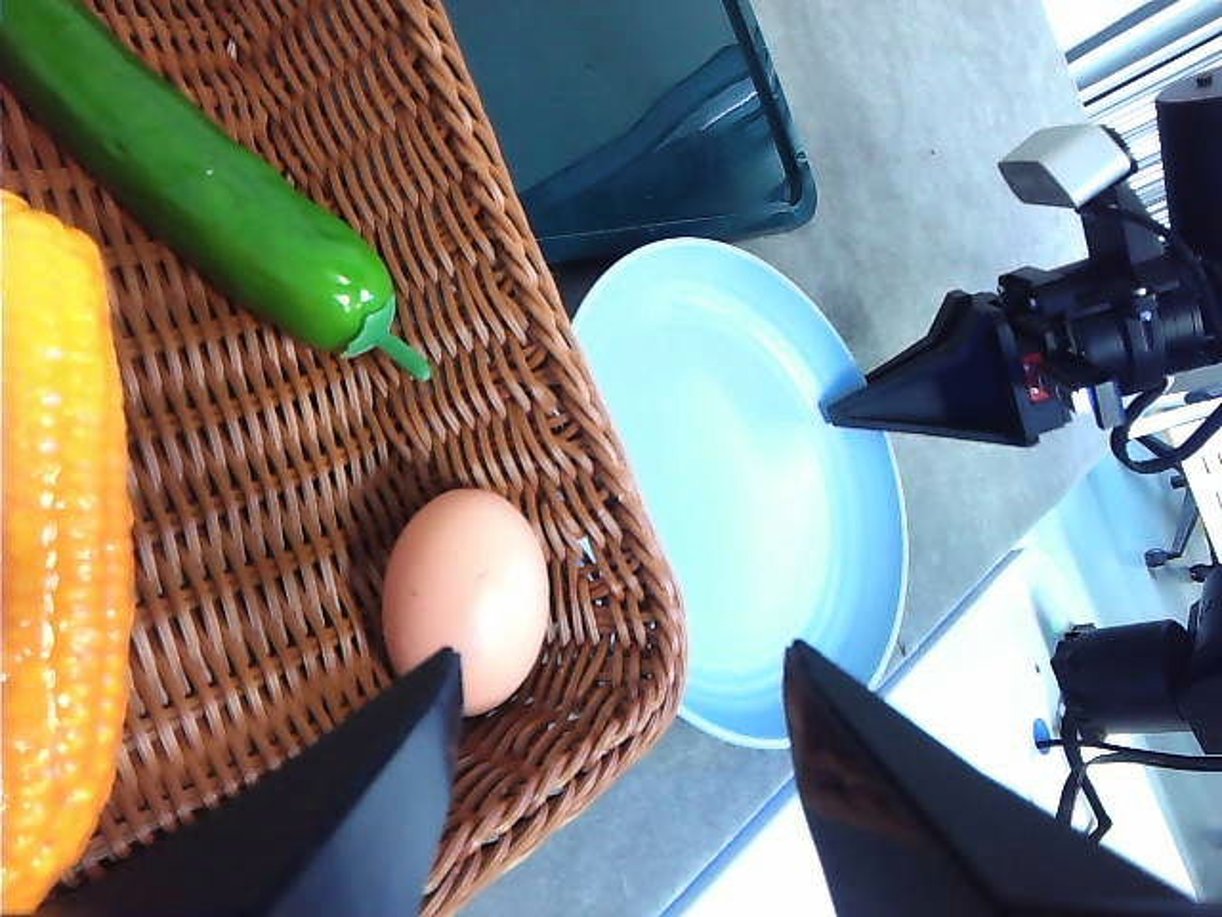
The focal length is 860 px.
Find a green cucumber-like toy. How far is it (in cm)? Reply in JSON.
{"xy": [212, 182], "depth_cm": 21.3}
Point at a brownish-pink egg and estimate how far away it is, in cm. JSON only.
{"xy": [463, 595], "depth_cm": 21.8}
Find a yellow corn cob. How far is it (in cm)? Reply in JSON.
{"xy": [58, 537], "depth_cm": 15.8}
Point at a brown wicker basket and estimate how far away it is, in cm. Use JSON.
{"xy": [575, 440], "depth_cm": 24.6}
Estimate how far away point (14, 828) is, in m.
0.14
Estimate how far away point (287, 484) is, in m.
0.23
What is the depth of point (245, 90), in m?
0.26
